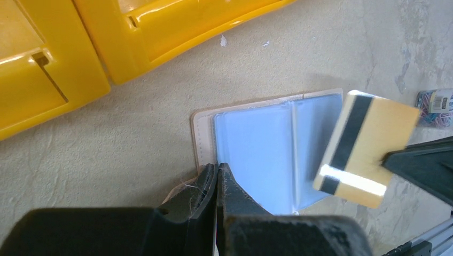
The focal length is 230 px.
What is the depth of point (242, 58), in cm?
15.9
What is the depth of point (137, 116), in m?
0.13
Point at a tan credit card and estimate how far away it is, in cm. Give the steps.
Location: (376, 122)
Edge pixels: (347, 199), (385, 98)
Apparent span = sqrt((385 - 347)**2 + (199 - 98)**2) = 108 px
Physical span ~ 8.5 cm
Distance from the camera = focal length * physical span / apparent span = 230 * 8.5 / 108 = 18.1 cm
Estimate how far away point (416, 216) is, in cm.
38.9
